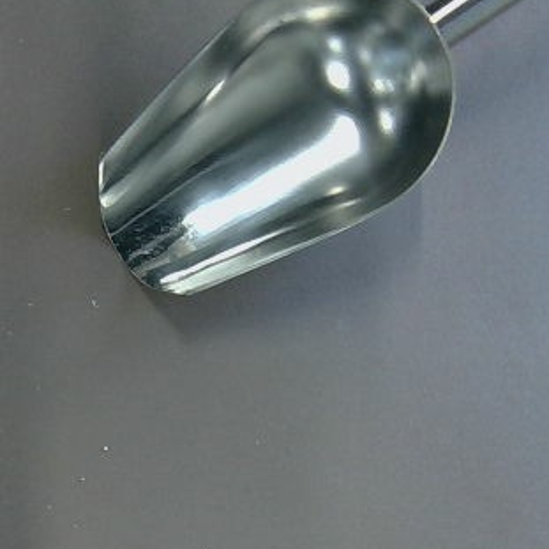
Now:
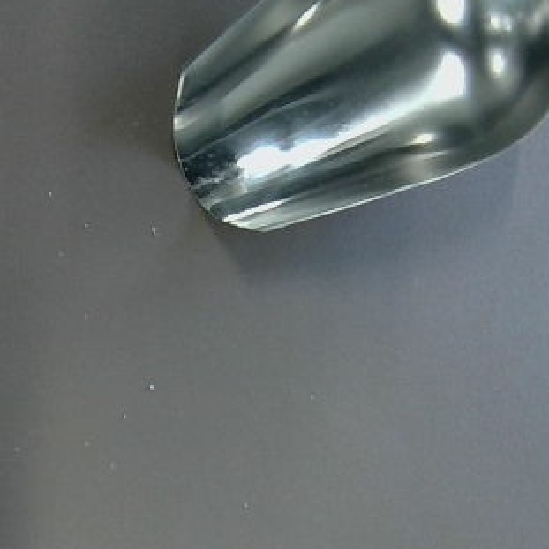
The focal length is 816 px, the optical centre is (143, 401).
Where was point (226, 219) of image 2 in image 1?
[158, 286]
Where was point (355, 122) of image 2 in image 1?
[266, 184]
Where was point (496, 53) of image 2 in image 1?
[384, 112]
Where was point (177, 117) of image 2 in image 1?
[103, 197]
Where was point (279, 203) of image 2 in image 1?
[205, 265]
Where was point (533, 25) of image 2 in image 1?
[412, 85]
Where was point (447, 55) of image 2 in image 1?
[341, 118]
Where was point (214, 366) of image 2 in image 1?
[162, 422]
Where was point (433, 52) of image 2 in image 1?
[328, 116]
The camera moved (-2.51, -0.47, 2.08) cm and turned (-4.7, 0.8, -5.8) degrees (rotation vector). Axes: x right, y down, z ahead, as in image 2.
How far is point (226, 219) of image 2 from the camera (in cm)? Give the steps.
Same point in image 1: (158, 286)
Lens distortion: small
With the camera's turn undone = (158, 286) rotated by (4.7, -0.8, 5.8) degrees = (162, 219)
Shift in x = 162 - 226 = -64 px
Pixels from centre = 162 - 143 = 19 px
Depth = (focal length * move right - pixels from centre * move ahead) / shift = (816 * (-2.51) - 19 * 2.08) / (-64) = (-2048.16 - 39.52) / (-64) = -2087.68 / (-64) = 32.6 cm
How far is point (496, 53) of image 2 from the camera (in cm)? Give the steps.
Same point in image 1: (384, 112)
Lens distortion: small
With the camera's turn undone = (384, 112) rotated by (4.7, -0.8, 5.8) degrees = (411, 62)
Shift in x = 411 - 496 = -85 px
Pixels from centre = 411 - 143 = 268 px
Depth = (focal length * move right - pixels from centre * move ahead) / shift = (816 * (-2.51) - 268 * 2.08) / (-85) = (-2048.16 - 557.44) / (-85) = -2605.6 / (-85) = 30.7 cm
